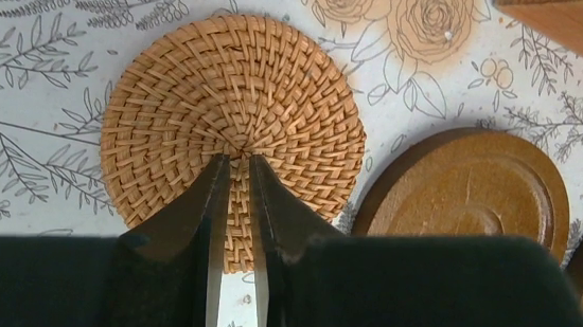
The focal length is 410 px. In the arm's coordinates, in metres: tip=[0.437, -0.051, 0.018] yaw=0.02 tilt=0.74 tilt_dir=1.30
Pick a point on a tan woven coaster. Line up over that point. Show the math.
Tan woven coaster: at (239, 87)
Spot straight below the gripper: (235, 161)
Error right in the picture ≈ 0.002 m
Error up in the picture ≈ 0.027 m
Picture right, in the arm's axes = (cos(yaw), sin(yaw)) = (cos(0.02), sin(0.02)) = (1.000, 0.020)
Picture up, in the arm's axes = (-sin(yaw), cos(yaw)) = (-0.020, 1.000)
Move = error right × picture right + error up × picture up = 0.002 × (1.000, 0.020) + 0.027 × (-0.020, 1.000) = (0.001, 0.027) m
New position = tip + move = (0.437, -0.051) + (0.001, 0.027) = (0.438, -0.024) m
Distance to move = √(0.001² + 0.027²) = 0.027 m
Already lined up (within 0.02 m)? 0.027 ≥ 0.02, so no
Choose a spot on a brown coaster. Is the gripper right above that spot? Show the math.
Brown coaster: at (464, 180)
Spot straight below the gripper: (235, 161)
Error right in the picture ≈ 0.101 m
Error up in the picture ≈ -0.016 m
Picture right, in the arm's axes = (cos(yaw), sin(yaw)) = (cos(0.02), sin(0.02)) = (1.000, 0.020)
Picture up, in the arm's axes = (-sin(yaw), cos(yaw)) = (-0.020, 1.000)
Move = error right × picture right + error up × picture up = 0.101 × (1.000, 0.020) + (-0.016) × (-0.020, 1.000) = (0.101, -0.014) m
New position = tip + move = (0.437, -0.051) + (0.101, -0.014) = (0.538, -0.065) m
Distance to move = √(0.101² + (-0.014)²) = 0.102 m
Lined up (within 0.02 m)? 0.102 ≥ 0.02, so no
